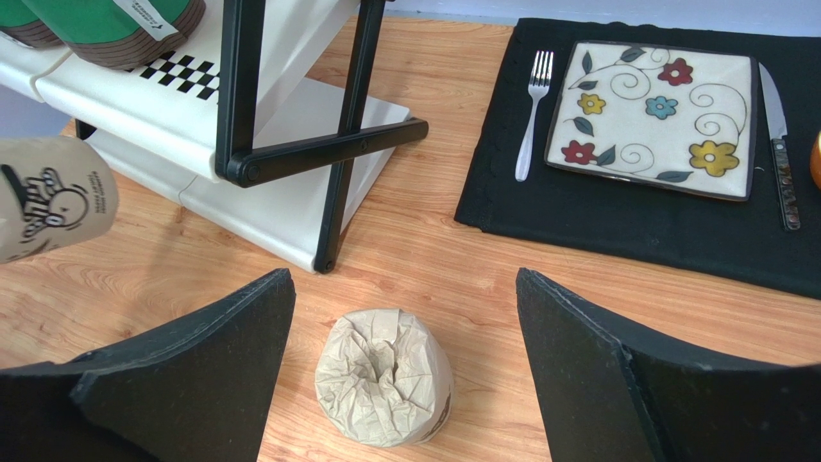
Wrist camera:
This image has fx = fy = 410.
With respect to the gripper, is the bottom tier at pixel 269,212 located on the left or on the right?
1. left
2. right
1

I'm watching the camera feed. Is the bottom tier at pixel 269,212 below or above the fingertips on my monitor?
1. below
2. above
2

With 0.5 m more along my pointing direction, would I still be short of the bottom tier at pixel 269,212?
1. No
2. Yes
1

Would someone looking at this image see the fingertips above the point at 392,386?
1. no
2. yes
2

